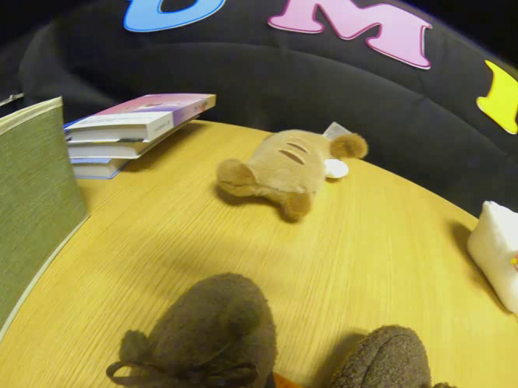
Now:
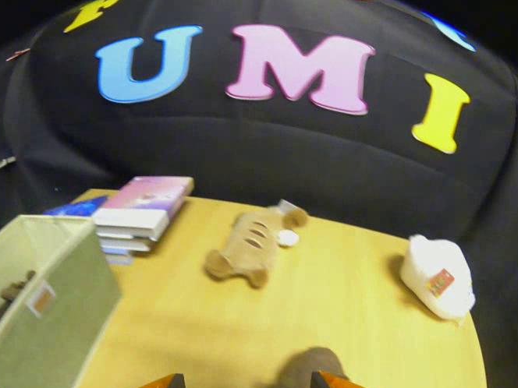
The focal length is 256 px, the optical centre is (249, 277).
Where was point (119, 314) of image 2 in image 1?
[75, 242]
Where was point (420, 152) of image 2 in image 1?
[483, 123]
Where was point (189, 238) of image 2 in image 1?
[200, 154]
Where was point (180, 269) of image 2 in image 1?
[180, 186]
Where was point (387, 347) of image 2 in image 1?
[460, 335]
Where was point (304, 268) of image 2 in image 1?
[355, 210]
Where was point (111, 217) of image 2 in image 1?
[97, 120]
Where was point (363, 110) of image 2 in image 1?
[425, 66]
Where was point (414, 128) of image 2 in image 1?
[478, 99]
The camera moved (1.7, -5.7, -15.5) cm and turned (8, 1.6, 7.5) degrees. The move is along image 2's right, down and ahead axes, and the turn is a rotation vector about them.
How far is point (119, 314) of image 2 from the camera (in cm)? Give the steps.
In image 1: (75, 242)
Lens distortion: too large to triangulate
Depth by eye ≈ 38.1 cm
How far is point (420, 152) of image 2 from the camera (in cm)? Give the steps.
In image 1: (483, 123)
Lens distortion: too large to triangulate
Depth by eye ≈ 49.7 cm
